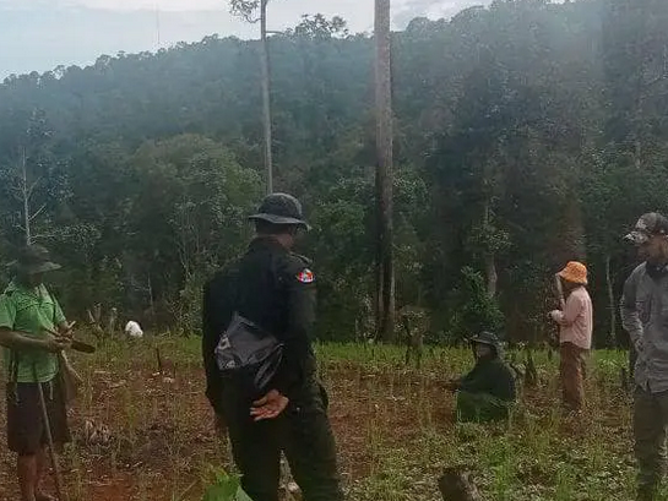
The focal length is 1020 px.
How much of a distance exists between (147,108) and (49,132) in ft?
40.5

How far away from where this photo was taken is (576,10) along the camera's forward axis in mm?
38435

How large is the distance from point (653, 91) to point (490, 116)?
174 inches

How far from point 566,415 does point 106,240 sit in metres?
29.1

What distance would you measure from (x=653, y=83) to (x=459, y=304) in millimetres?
7650

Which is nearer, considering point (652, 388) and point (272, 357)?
point (272, 357)

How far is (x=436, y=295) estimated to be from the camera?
2857cm

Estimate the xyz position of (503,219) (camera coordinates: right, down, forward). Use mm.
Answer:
(4518, -817, 27770)

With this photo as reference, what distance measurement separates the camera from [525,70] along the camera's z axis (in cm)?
2732

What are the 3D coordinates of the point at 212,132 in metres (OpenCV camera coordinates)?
(-4.92, -4.74, 41.02)

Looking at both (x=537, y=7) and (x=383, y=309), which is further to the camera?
(x=537, y=7)

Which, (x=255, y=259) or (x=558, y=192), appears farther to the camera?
(x=558, y=192)

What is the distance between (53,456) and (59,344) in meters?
0.62

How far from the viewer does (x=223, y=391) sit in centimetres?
418

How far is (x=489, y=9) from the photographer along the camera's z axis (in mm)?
31476

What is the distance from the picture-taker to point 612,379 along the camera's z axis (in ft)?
31.9

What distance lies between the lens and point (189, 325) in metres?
16.8

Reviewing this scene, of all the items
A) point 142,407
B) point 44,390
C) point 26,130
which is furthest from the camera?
point 26,130

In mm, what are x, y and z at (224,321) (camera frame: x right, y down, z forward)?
(-448, 291, 4144)

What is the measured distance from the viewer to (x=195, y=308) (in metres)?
18.1

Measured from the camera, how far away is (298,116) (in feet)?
133

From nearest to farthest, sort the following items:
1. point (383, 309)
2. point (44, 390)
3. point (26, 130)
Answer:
point (44, 390) < point (383, 309) < point (26, 130)

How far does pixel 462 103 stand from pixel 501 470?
22.2 meters
